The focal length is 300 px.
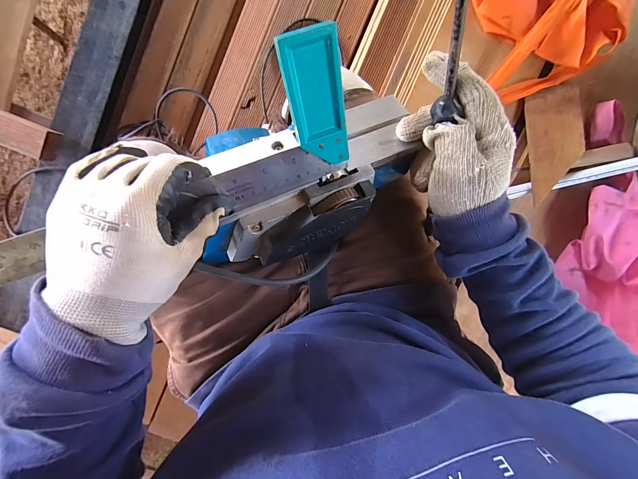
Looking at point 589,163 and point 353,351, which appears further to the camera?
point 589,163

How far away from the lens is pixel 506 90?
0.505m

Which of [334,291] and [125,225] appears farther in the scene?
[334,291]

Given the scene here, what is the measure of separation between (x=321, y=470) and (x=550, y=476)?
133mm

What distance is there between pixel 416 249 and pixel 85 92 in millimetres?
806

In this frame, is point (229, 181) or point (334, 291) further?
point (334, 291)

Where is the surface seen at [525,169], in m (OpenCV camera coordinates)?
(0.346, -0.117, 0.497)

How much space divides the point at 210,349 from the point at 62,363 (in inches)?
6.88

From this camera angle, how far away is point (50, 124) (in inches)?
27.21

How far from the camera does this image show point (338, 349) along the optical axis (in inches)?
10.75

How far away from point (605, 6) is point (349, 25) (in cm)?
49.3

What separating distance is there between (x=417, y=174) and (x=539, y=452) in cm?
22.5

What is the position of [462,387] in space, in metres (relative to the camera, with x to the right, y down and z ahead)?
(0.122, 0.126, 0.253)

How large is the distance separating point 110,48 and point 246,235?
72.6 cm

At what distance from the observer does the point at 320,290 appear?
0.346 m

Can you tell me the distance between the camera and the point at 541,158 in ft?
1.592

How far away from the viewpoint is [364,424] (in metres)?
0.231

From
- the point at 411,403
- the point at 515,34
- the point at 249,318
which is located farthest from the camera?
the point at 515,34

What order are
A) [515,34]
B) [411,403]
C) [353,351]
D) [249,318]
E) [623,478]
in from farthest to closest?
1. [515,34]
2. [249,318]
3. [353,351]
4. [411,403]
5. [623,478]

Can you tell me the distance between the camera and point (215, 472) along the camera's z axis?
8.88 inches

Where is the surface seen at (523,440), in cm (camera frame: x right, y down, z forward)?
(13.2, 12.9, 19.1)

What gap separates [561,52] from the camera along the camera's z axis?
0.465 metres

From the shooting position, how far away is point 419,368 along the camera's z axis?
0.263 m
